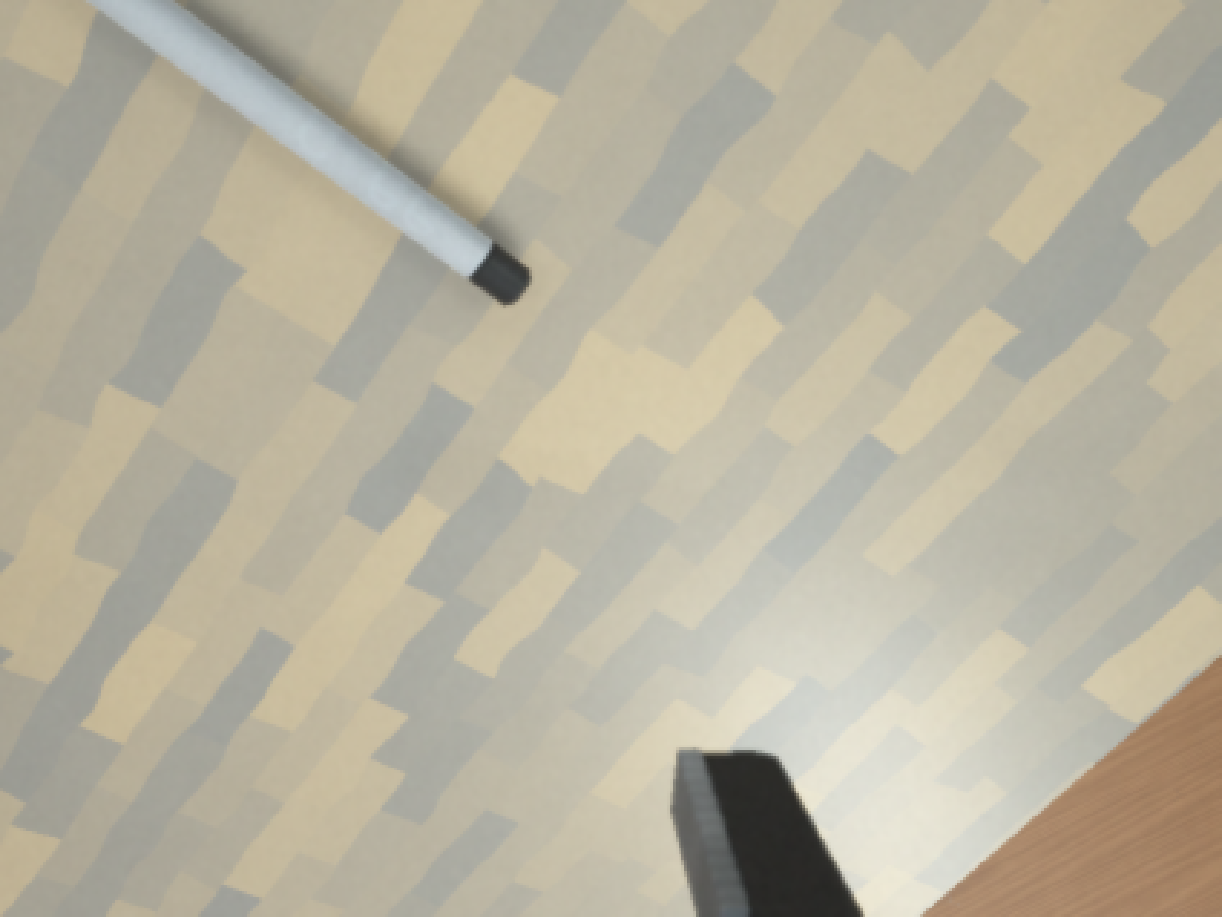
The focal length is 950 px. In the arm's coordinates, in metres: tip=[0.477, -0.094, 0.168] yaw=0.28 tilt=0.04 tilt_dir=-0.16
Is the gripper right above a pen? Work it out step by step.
Pen: at (277, 110)
Spot straight below the gripper: (320, 360)
Gap right in the picture ≈ -0.003 m
Gap up in the picture ≈ 0.048 m
Picture right, in the arm's axes = (cos(yaw), sin(yaw)) = (cos(0.28), sin(0.28)) = (0.961, 0.276)
Picture up, in the arm's axes = (-sin(yaw), cos(yaw)) = (-0.276, 0.961)
Move = gap right · picture right + gap up · picture up = -0.003 · (0.961, 0.276) + 0.048 · (-0.276, 0.961) = (-0.016, 0.045) m
New position = tip + move = (0.477, -0.094) + (-0.016, 0.045) = (0.461, -0.049) m
Length of the move = √((-0.016)² + 0.045²) = 0.048 m
Lined up (within 0.02 m)? 0.048 ≥ 0.02, so no
